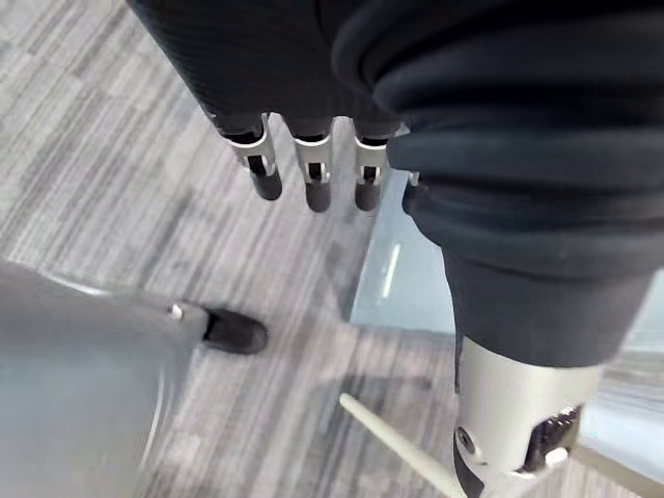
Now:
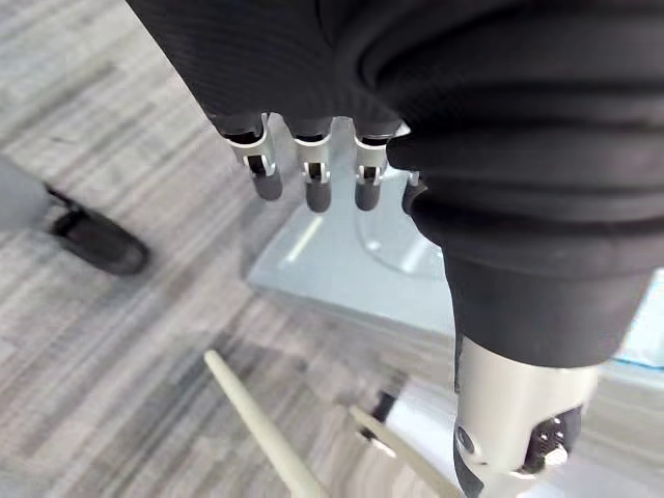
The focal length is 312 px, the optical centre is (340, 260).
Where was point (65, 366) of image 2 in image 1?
[240, 442]
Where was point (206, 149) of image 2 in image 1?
[281, 223]
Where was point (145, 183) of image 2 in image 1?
[246, 271]
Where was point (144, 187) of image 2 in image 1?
[247, 275]
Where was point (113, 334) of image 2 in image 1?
[265, 404]
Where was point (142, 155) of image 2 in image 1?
[237, 250]
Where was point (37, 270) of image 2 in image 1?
[198, 371]
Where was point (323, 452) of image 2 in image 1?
hidden
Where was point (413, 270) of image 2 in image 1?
hidden
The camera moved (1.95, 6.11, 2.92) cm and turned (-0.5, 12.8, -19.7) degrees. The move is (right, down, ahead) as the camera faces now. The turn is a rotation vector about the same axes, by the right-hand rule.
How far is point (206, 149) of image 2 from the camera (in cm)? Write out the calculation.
In image 1: (281, 223)
Lens distortion: small
With the camera's turn undone = (281, 223) rotated by (0.5, -12.8, 19.7) degrees = (224, 186)
Disparity in y = 186 − 149 = 37 px
Pixels from centre = 186 − 260 = -74 px
Depth = (focal length × move down − pixels from centre × move ahead) ÷ disparity = (312 × 6.11 − (-74) × 2.92) ÷ 37 = (1906.32 − (-216.08)) ÷ 37 = 2122.4 ÷ 37 = 57.4 cm
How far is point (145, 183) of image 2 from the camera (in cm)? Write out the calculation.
In image 1: (246, 271)
Lens distortion: small
With the camera's turn undone = (246, 271) rotated by (0.5, -12.8, 19.7) degrees = (167, 221)
Disparity in y = 221 − 183 = 38 px
Pixels from centre = 221 − 260 = -39 px
Depth = (focal length × move down − pixels from centre × move ahead) ÷ disparity = (312 × 6.11 − (-39) × 2.92) ÷ 38 = (1906.32 − (-113.88)) ÷ 38 = 2020.2 ÷ 38 = 53.2 cm
